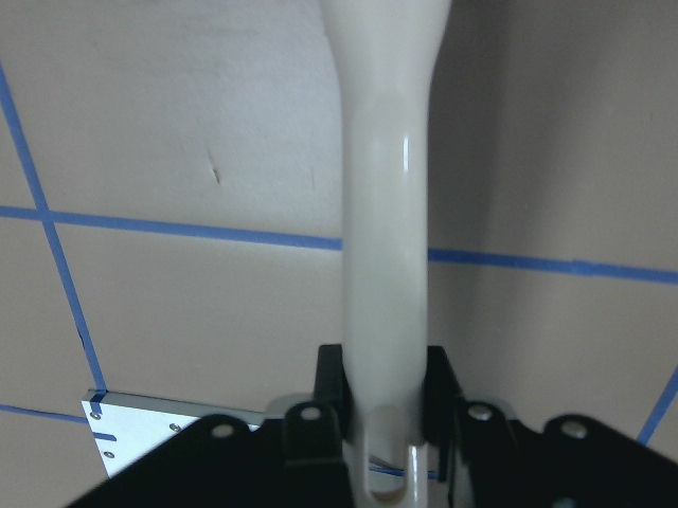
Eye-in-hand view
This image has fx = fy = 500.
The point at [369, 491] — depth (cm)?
The estimated depth of the point at [369, 491] from the camera is 13.6 cm.

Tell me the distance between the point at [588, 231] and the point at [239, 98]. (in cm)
Taking depth into account, the point at [588, 231] and the point at [239, 98] are 23.4 cm apart.

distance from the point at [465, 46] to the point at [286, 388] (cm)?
The distance of the point at [465, 46] from the point at [286, 388] is about 30.8 cm.

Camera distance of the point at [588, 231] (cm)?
Relative to the camera, the point at [588, 231] sits at a depth of 31.7 cm.

